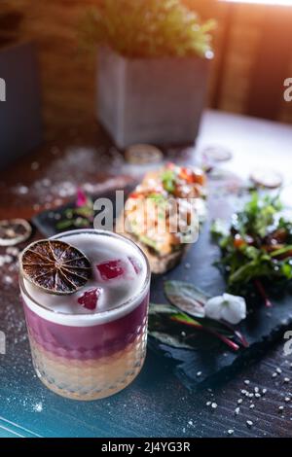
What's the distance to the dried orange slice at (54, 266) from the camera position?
Approximately 45.1cm

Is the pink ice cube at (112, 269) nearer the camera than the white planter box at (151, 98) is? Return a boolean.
True

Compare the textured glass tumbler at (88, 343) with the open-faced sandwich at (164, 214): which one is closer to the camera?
The textured glass tumbler

